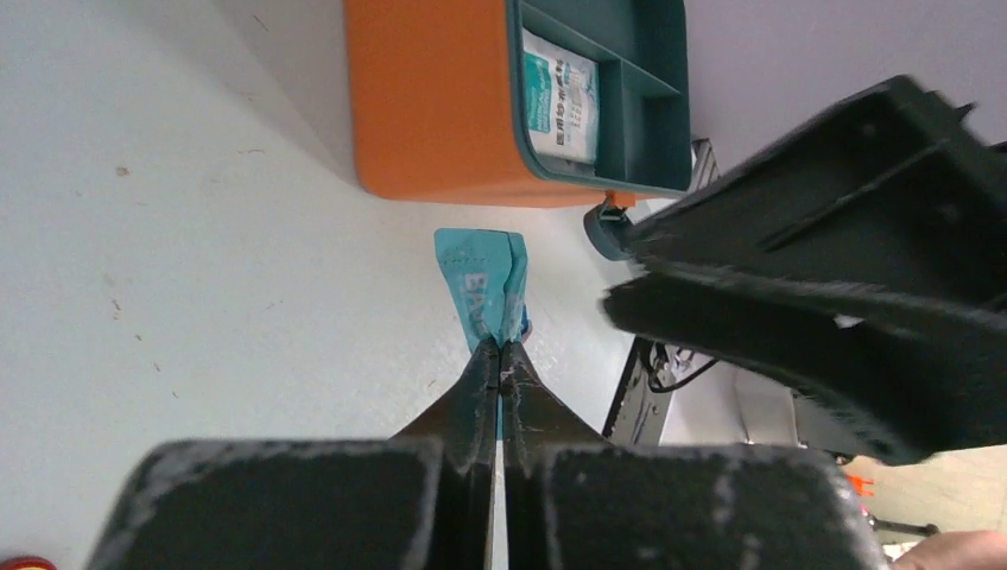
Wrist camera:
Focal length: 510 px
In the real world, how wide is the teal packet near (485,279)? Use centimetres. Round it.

2

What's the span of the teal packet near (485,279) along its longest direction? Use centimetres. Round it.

3

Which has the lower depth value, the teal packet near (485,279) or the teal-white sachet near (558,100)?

teal packet

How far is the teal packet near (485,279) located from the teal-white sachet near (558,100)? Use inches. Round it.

6

